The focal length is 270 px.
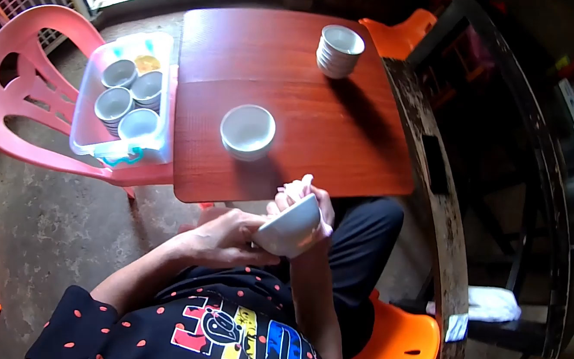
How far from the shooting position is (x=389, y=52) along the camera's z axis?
1210 millimetres

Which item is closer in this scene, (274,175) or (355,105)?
(274,175)

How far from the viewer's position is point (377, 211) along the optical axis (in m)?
0.571

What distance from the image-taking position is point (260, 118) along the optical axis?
0.492 meters

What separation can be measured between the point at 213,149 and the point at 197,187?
0.303 feet

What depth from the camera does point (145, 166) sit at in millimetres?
636

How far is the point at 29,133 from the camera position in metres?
0.954

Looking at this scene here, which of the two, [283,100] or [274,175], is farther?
[283,100]

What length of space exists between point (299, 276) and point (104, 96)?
60.0 cm

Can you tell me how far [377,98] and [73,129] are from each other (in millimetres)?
759

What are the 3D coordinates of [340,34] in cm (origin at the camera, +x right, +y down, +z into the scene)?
(13.9, -34.5, 56.0)

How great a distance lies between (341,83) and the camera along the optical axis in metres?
0.677

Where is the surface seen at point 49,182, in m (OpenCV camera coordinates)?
(-1.143, -0.022, 0.915)

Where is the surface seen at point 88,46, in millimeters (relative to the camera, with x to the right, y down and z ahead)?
(-494, -376, 491)

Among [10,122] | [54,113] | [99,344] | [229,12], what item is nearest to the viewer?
[99,344]

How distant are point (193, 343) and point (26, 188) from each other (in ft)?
4.475

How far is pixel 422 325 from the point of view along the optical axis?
65.6 cm

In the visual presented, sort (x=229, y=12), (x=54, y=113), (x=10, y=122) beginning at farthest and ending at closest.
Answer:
1. (x=10, y=122)
2. (x=229, y=12)
3. (x=54, y=113)

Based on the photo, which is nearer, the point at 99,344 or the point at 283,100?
the point at 99,344

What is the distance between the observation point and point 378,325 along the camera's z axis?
29.05 inches

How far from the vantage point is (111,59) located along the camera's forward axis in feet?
1.831

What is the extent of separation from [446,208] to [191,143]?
71.5cm

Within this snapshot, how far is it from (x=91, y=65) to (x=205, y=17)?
34.8 cm
